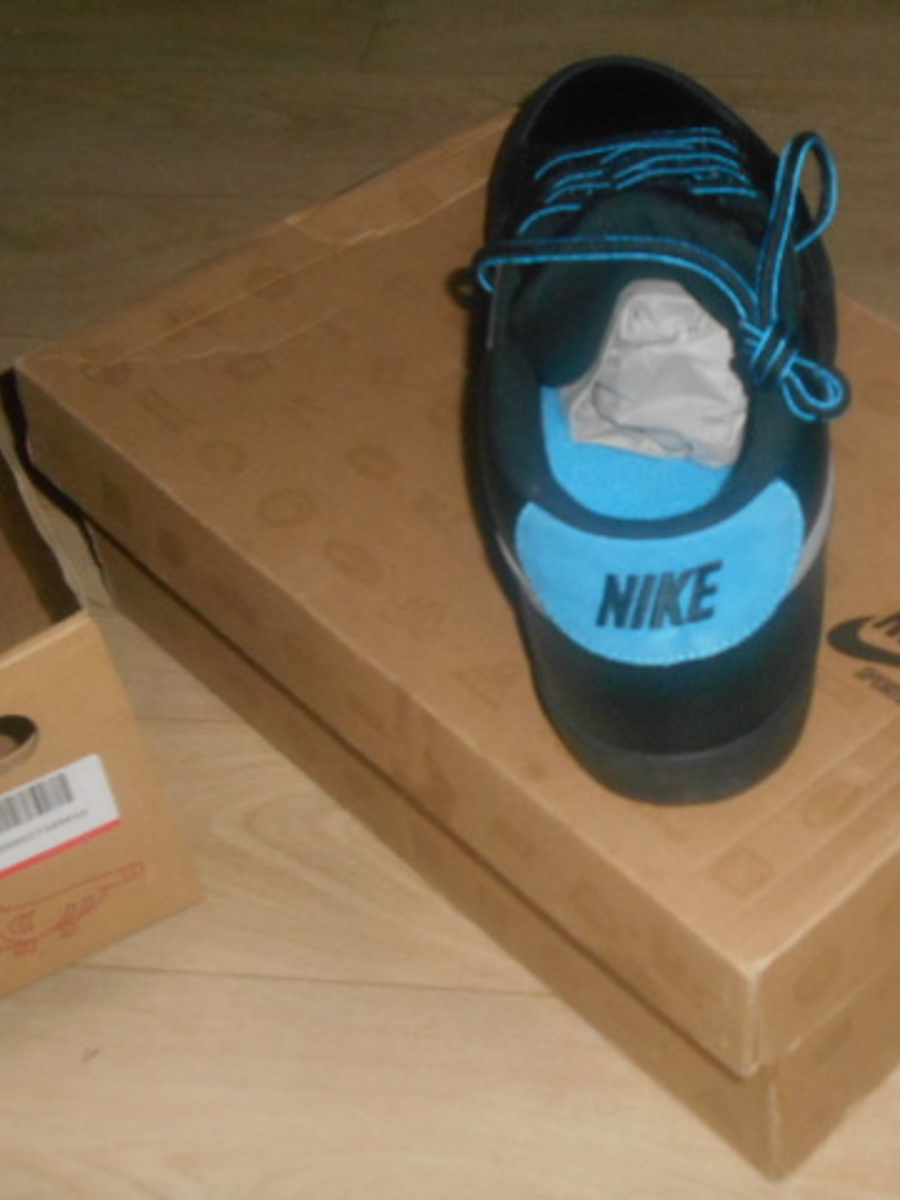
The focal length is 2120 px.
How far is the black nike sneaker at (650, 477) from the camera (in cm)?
64.0
